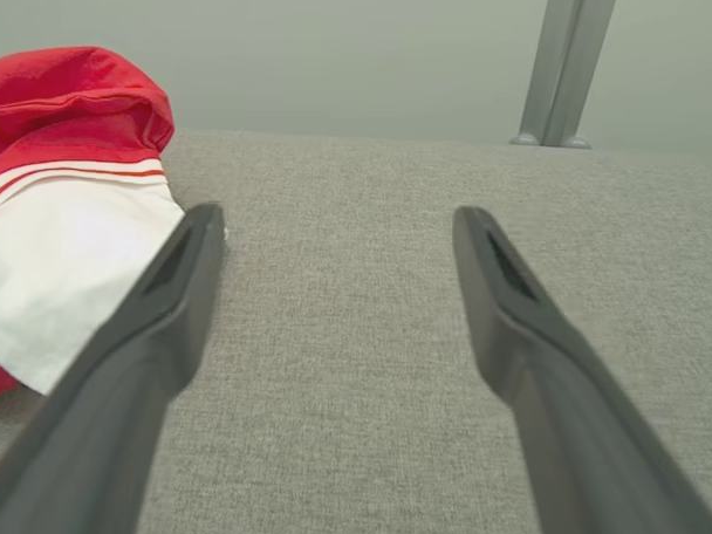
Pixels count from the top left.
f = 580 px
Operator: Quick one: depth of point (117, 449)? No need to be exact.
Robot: 7 cm or so.
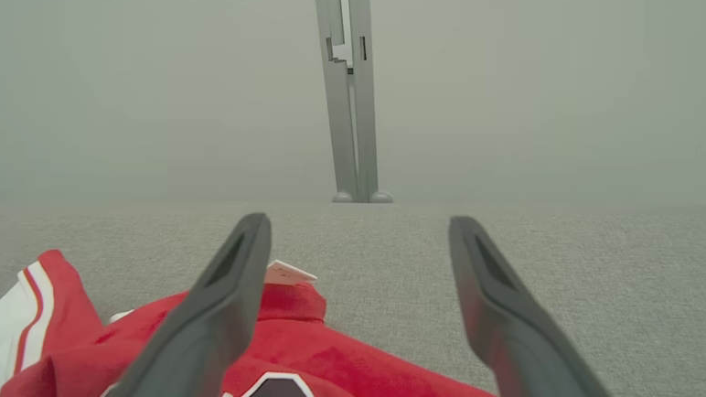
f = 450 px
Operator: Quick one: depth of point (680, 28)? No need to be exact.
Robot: 60 cm or so.
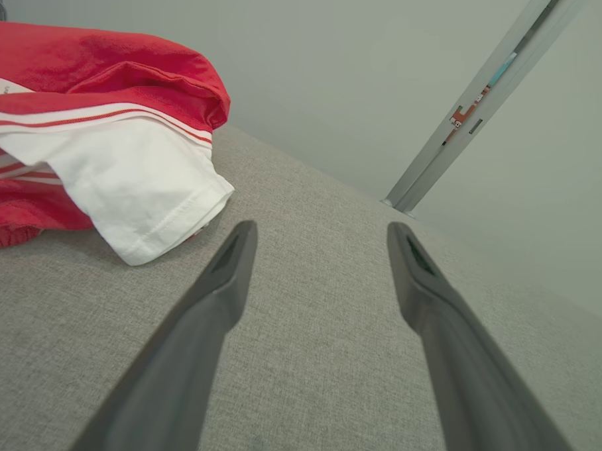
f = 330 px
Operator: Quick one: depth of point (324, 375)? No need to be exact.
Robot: 22 cm or so.
